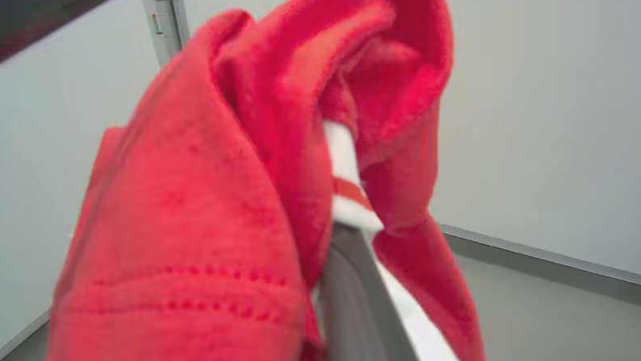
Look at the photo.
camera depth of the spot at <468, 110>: 24 in
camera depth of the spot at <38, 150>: 21 in
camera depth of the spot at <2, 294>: 21 in
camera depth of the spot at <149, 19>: 25 in
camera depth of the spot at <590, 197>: 24 in
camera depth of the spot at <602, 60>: 20 in
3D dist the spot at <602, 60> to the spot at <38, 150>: 30 in
